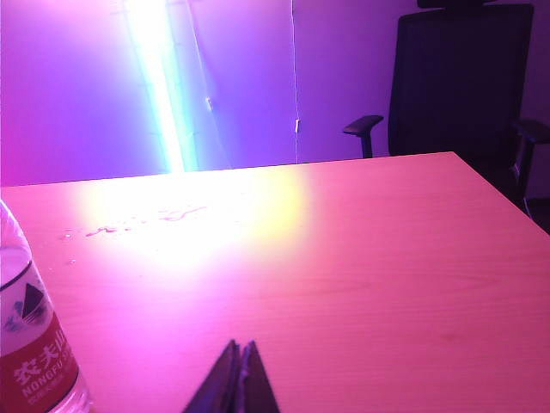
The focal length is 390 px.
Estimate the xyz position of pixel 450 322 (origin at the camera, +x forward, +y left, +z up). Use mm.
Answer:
(329, -143, -98)

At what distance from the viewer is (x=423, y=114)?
152.2 centimetres

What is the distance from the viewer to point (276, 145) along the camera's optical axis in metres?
1.899

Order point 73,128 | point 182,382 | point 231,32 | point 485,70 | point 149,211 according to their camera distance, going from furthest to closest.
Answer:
1. point 73,128
2. point 231,32
3. point 485,70
4. point 149,211
5. point 182,382

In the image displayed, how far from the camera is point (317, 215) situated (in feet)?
1.739

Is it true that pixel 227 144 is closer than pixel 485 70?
No

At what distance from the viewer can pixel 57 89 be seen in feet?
6.011

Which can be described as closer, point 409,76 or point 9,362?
point 9,362

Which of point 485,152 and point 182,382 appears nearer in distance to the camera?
point 182,382

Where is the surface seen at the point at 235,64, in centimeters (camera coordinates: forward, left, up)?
(176.1, 19.8, 63.4)

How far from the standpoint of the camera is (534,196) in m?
1.979

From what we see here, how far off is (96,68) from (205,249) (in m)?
1.651

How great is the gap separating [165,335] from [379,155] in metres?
1.679

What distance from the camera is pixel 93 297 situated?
0.412 meters

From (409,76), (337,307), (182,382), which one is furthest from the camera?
(409,76)

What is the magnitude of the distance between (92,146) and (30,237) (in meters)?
1.542

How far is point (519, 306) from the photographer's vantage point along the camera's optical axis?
336 mm

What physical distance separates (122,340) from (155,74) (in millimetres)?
1666

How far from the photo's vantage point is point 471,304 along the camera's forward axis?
0.346 m

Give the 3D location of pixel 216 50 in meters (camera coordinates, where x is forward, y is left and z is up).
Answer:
(1.745, 0.284, 0.689)

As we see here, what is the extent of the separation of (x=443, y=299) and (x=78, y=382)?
0.300 m

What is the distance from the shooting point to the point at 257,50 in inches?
68.19

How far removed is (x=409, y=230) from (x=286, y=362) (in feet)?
0.796
